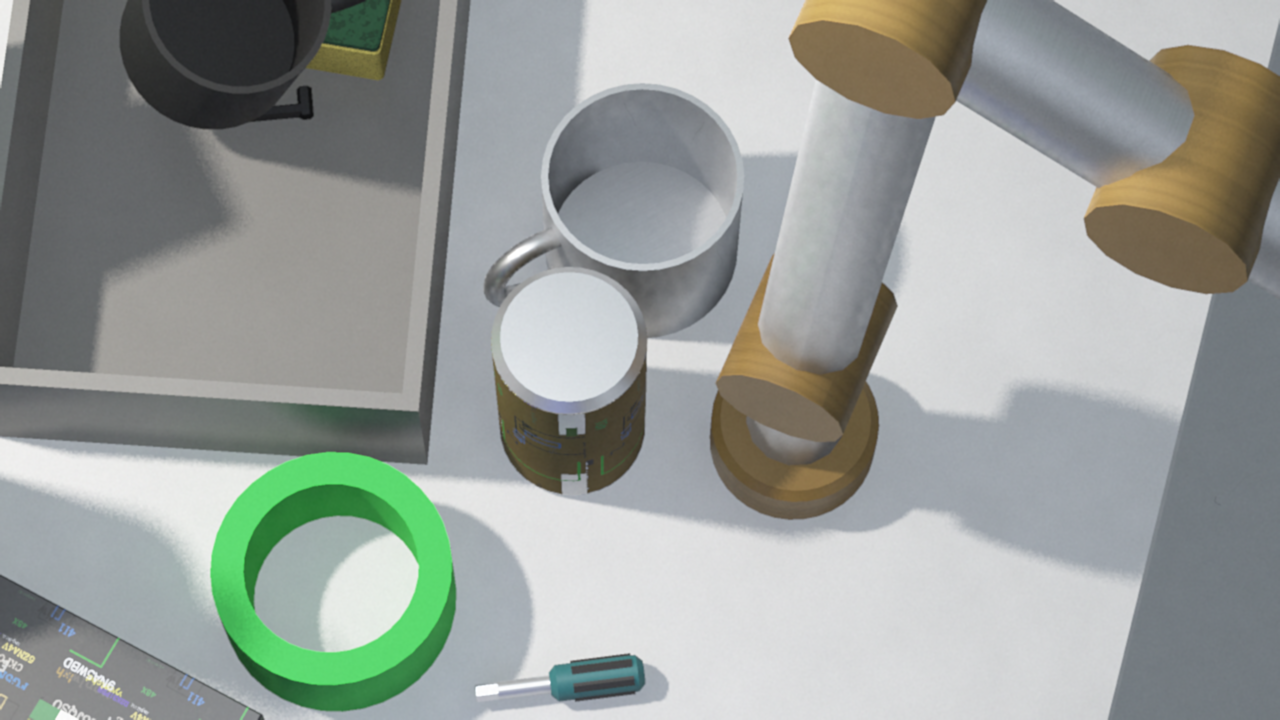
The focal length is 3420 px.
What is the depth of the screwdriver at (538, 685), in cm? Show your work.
Actual size ≈ 7.5 cm
Edge pixels: (475, 693), (644, 672)
Size in pixels = √((644 - 475)² + (693 - 672)²) = 170 px
Depth = focal length · actual size / size in pixels = 3420 · 7.5 / 170 = 150.9 cm
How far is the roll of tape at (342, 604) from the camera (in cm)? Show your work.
Actual size ≈ 11.3 cm
Edge pixels: (294, 459), (376, 704)
Size in pixels = √((376 - 294)² + (704 - 459)²) = 258 px
Depth = focal length · actual size / size in pixels = 3420 · 11.3 / 258 = 149.8 cm
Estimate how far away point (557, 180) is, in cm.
154.9
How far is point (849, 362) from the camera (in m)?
1.403
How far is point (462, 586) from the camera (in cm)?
152.8
